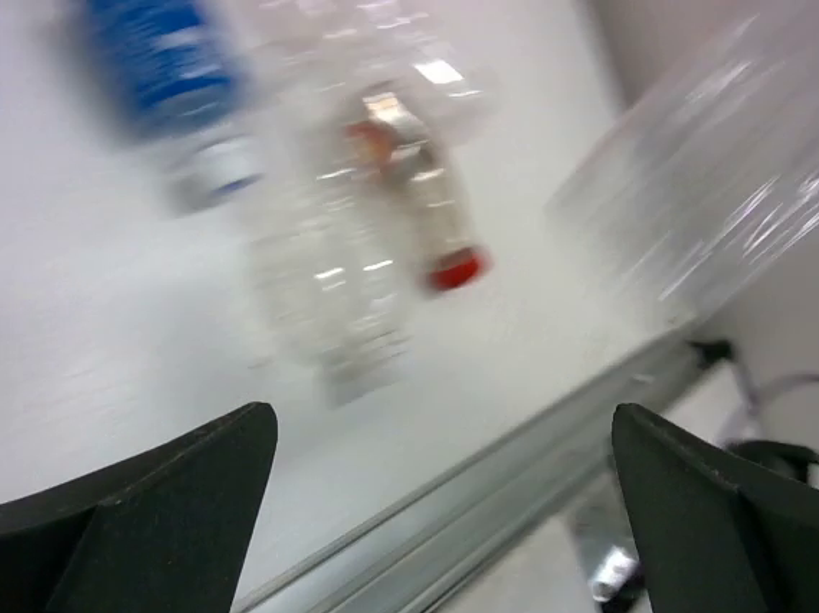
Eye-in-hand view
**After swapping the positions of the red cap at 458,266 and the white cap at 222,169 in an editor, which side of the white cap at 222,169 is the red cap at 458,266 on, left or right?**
left

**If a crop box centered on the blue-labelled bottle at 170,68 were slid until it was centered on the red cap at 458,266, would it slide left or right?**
right

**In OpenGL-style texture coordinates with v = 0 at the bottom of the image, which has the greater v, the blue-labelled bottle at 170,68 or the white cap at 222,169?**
the blue-labelled bottle

